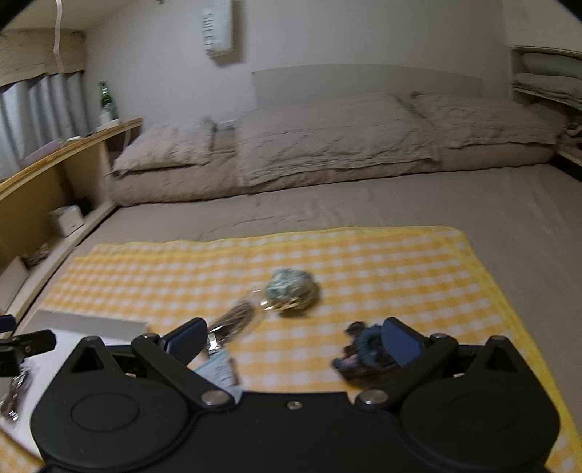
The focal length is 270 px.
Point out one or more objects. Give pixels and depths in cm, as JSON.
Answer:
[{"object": "box", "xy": [91, 324], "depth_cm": 37.2}, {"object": "yarn ball", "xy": [291, 289], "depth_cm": 40.4}, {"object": "dark scrunchie", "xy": [358, 358], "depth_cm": 28.8}]

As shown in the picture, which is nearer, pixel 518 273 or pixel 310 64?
pixel 518 273

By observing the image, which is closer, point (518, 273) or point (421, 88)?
point (518, 273)

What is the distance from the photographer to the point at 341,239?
57.8 centimetres

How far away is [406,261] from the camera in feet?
1.620

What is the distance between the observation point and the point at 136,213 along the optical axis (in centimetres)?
82.2

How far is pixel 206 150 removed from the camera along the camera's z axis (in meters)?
0.893

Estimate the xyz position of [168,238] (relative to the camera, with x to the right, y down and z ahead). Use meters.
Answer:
(-0.346, -0.037, 0.672)

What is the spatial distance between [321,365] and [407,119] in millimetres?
922

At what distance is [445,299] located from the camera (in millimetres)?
401

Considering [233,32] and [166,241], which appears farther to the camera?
[233,32]

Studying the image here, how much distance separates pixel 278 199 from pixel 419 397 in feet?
2.539

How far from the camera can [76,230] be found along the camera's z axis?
2.334ft

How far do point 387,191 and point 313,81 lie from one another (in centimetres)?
65.1

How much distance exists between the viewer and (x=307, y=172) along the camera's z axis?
0.847 meters

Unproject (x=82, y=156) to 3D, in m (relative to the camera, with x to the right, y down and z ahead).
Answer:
(-0.857, -0.381, 0.778)

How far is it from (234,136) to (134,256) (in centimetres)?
61.1

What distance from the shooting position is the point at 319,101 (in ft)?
3.228
